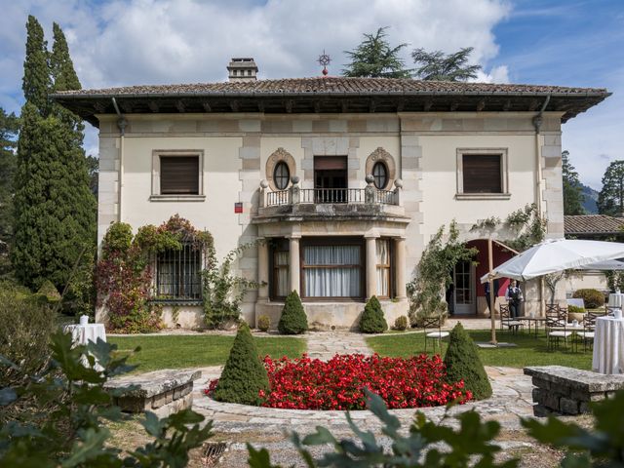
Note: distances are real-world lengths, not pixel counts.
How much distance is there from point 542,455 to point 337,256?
11.8 metres

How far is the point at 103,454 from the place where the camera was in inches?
48.4

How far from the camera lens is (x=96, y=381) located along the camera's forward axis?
1.54 m

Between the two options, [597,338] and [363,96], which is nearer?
[597,338]

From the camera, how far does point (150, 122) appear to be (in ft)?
56.2

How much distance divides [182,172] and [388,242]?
6.70 m

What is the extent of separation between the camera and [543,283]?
1691 centimetres

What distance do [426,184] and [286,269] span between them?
504cm

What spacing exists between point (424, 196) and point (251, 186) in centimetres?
533

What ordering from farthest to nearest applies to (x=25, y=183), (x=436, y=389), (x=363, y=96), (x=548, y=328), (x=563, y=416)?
1. (x=25, y=183)
2. (x=363, y=96)
3. (x=548, y=328)
4. (x=436, y=389)
5. (x=563, y=416)

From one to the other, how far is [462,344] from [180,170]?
40.0ft

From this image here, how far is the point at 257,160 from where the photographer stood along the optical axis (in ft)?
55.9

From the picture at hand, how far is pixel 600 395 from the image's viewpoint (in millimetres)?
5441

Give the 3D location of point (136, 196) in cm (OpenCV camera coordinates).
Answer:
(-539, -115, 1703)

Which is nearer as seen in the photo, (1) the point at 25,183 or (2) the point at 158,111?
(2) the point at 158,111

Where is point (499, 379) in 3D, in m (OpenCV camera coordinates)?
(2.88, 2.24, 8.54)

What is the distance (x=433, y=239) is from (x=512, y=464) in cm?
1644

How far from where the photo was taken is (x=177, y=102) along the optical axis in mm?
16594

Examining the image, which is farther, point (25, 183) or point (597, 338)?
point (25, 183)

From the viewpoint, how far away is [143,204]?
1700 centimetres

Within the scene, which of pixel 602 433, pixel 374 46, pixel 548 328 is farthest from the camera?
pixel 374 46

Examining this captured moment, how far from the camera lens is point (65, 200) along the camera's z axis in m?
22.8

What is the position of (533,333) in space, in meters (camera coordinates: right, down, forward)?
(5.91, 2.66, 14.82)
